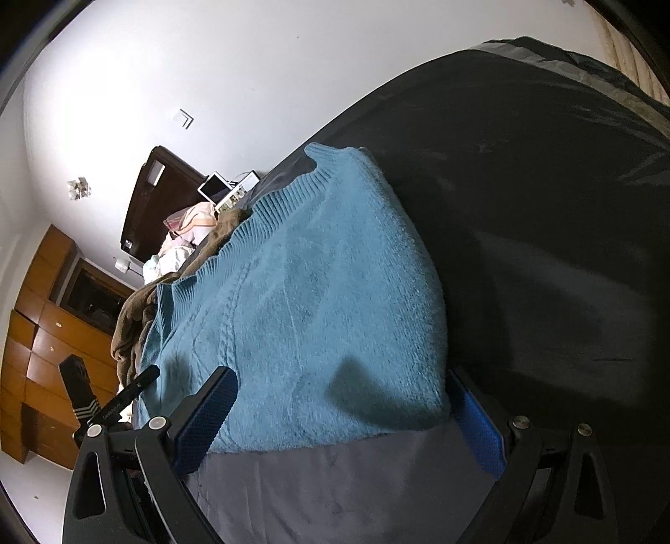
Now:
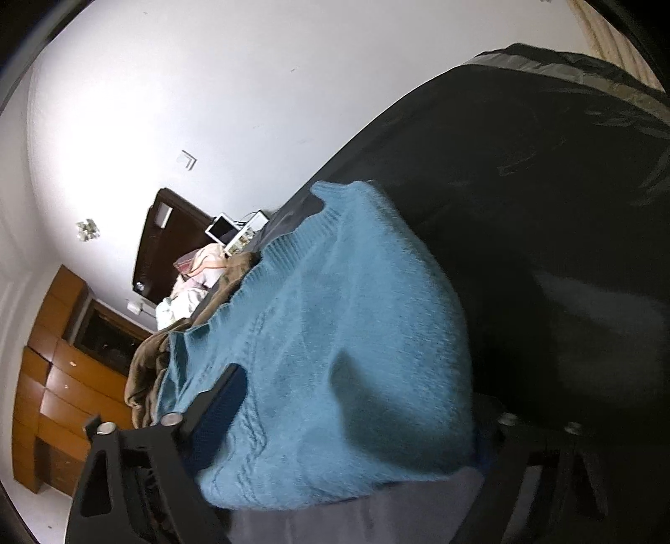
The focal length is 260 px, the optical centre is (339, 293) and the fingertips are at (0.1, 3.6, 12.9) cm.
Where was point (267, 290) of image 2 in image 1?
[254, 243]
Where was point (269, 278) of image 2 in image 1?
[257, 231]
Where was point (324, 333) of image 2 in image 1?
[305, 282]
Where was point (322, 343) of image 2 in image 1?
[303, 292]
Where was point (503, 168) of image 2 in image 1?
[483, 146]
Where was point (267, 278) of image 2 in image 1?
[255, 232]
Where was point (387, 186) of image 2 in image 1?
[375, 153]
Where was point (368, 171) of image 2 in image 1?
[359, 139]
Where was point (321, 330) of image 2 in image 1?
[302, 280]
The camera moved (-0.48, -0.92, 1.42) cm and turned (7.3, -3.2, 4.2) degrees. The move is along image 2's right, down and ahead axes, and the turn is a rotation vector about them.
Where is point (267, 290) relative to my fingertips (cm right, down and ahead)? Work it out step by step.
Same point in image 1: (254, 243)
Lens distortion: small
Corrected for the turn = (254, 243) rotated by (-7.3, 3.2, -4.2) degrees = (269, 283)
Shift in y = 283 − 290 = -7 px, too small to triangulate
Estimated depth ≈ 30.9 cm
Right of the camera ≈ -8.8 cm
Down from the camera ≈ -0.3 cm
From the fingertips = (right, down, depth) − fingertips = (-8.8, -0.3, 30.9) − (0.1, 3.6, 12.9) = (-8.9, -3.9, 18.0) cm
Between the fingers? no
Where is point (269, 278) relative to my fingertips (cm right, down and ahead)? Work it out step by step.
Same point in image 1: (257, 231)
Lens distortion: small
Corrected for the turn = (257, 231) rotated by (-7.3, 3.2, -4.2) degrees = (271, 271)
Shift in y = 271 − 278 = -7 px, too small to triangulate
Estimated depth ≈ 31.2 cm
Right of the camera ≈ -8.7 cm
Down from the camera ≈ -1.9 cm
From the fingertips = (right, down, depth) − fingertips = (-8.7, -1.9, 31.2) − (0.1, 3.6, 12.9) = (-8.8, -5.5, 18.3) cm
Between the fingers? no
